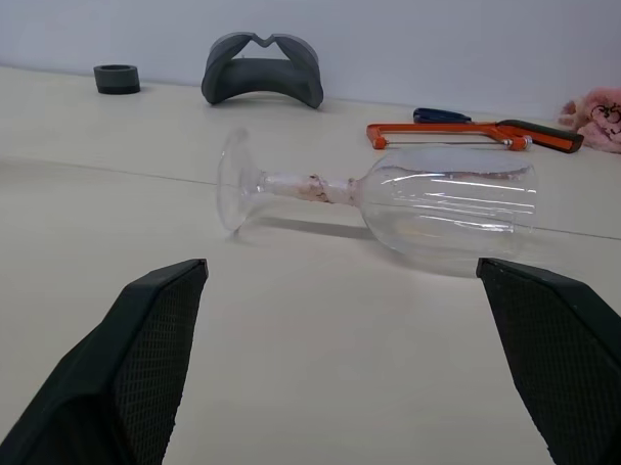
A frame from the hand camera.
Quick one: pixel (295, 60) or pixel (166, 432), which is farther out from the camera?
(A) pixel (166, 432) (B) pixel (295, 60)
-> B
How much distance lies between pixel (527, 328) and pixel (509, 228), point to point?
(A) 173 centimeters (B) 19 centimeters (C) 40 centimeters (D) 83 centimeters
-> B
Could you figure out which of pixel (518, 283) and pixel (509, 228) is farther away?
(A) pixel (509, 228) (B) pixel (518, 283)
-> A
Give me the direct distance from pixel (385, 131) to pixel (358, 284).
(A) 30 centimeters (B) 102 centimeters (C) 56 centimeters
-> A
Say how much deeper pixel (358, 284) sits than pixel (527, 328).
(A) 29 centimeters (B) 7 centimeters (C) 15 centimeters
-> C
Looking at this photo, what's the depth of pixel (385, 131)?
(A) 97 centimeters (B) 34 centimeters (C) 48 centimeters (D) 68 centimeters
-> C
